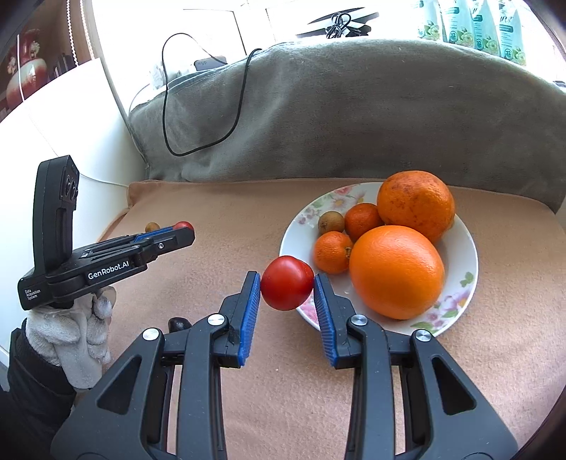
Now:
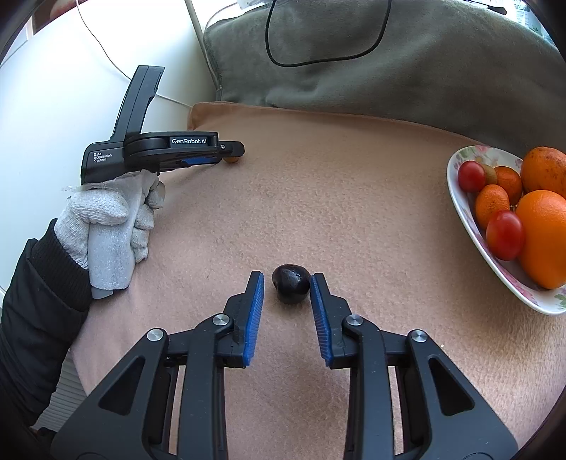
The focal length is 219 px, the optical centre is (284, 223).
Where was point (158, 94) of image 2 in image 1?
[97, 179]
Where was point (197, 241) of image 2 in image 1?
[135, 304]
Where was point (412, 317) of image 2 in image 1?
[252, 347]
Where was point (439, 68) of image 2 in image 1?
[292, 127]
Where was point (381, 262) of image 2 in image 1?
hidden
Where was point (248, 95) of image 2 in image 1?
[168, 171]
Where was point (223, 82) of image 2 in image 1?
[149, 160]
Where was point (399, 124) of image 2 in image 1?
[276, 183]
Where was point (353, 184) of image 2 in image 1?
[227, 250]
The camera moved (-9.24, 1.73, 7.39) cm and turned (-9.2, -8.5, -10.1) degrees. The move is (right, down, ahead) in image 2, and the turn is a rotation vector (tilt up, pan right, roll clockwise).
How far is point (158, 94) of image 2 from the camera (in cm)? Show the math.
In image 1: (97, 179)
Lens distortion: too large to triangulate
Estimated depth ≈ 29.9 cm
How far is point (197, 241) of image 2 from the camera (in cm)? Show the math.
In image 1: (135, 304)
Lens distortion: too large to triangulate
Estimated depth ≈ 18.4 cm
